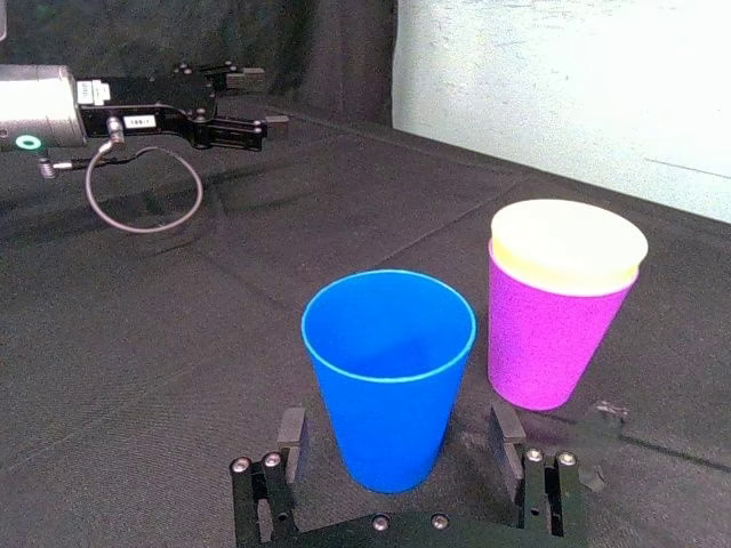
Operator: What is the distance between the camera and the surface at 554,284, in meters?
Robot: Approx. 0.175 meters
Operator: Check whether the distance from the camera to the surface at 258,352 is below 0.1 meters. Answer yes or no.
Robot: No
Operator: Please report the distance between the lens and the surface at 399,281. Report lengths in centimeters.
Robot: Approx. 19.2 centimeters
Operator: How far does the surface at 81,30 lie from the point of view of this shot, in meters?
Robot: Approx. 0.632 meters
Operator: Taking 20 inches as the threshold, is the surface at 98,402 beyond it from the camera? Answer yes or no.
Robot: No
